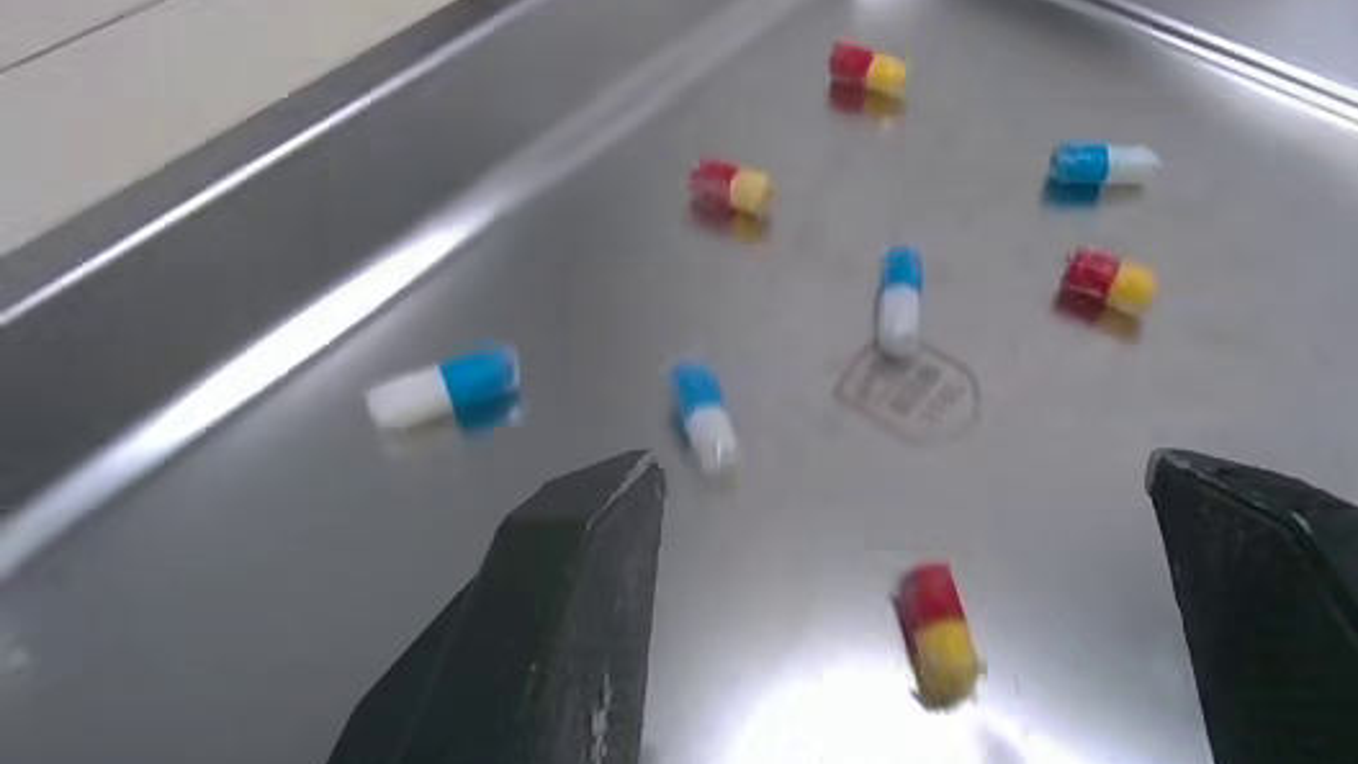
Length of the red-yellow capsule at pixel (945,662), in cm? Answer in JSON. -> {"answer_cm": 1.9}
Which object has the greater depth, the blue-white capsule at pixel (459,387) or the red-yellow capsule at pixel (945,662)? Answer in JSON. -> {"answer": "blue-white capsule"}
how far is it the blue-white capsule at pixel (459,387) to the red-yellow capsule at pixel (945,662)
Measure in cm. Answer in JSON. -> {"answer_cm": 8.5}
